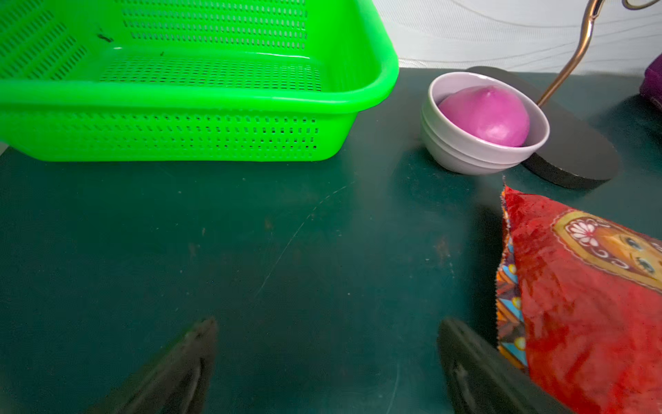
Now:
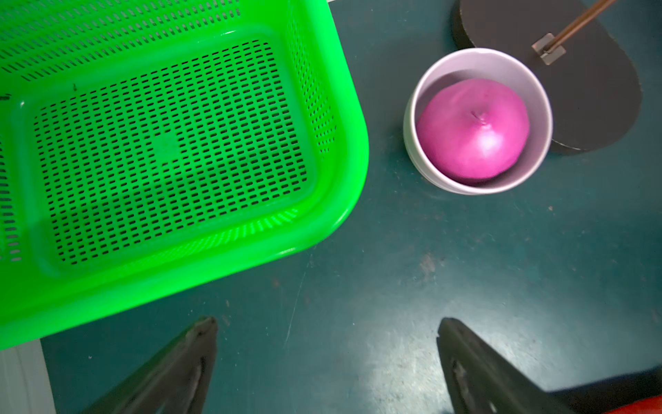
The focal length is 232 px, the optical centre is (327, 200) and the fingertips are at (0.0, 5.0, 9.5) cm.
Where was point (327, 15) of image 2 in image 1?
[375, 9]
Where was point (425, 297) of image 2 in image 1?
[437, 283]
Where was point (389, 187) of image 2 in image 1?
[402, 174]
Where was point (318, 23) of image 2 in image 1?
[366, 12]
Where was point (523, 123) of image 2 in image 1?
[524, 111]
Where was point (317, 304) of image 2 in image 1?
[308, 258]
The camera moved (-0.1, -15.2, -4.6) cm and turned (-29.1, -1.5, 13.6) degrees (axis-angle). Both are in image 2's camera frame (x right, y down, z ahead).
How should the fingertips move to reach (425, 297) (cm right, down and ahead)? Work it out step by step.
In image 1: (437, 283)
Lens distortion: small
With the camera's turn undone = (437, 283) rotated by (29.1, 1.5, -13.6) degrees = (445, 134)
Disparity in y = 134 - 297 = -163 px
Pixels from centre = 134 - 200 = -66 px
Depth = (focal length * move down - pixels from centre * move ahead) / disparity = (232 * (-15.2) - (-66) * (-4.6)) / (-163) = (-3526.4 - 303.6) / (-163) = -3830 / (-163) = 23.5 cm
Right of the camera ~ 9.9 cm
Down from the camera ~ 9.2 cm
From the fingertips = (right, down, depth) - fingertips = (9.9, 9.2, 23.5) - (0.0, 5.0, 9.5) = (9.9, 4.2, 14.0) cm
Would closing now pinch that exact spot? no
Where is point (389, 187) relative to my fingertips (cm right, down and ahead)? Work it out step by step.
In image 1: (402, 174)
Lens distortion: small
With the camera's turn undone = (402, 174) rotated by (29.1, 1.5, -13.6) degrees = (401, 10)
Disparity in y = 10 - 187 = -177 px
Pixels from centre = 10 - 200 = -190 px
Depth = (focal length * move down - pixels from centre * move ahead) / disparity = (232 * (-15.2) - (-190) * (-4.6)) / (-177) = (-3526.4 - 874) / (-177) = -4400.4 / (-177) = 24.9 cm
Right of the camera = (x - centre x) * depth / focal length = (389 - 327) * 24.9 / 232 = 6.7 cm
Down from the camera = (y - centre y) * depth / focal length = (187 - 200) * 24.9 / 232 = -1.4 cm
From the fingertips = (right, down, depth) - fingertips = (6.7, -1.4, 24.9) - (0.0, 5.0, 9.5) = (6.7, -6.4, 15.4) cm
Would closing now pinch that exact spot? no
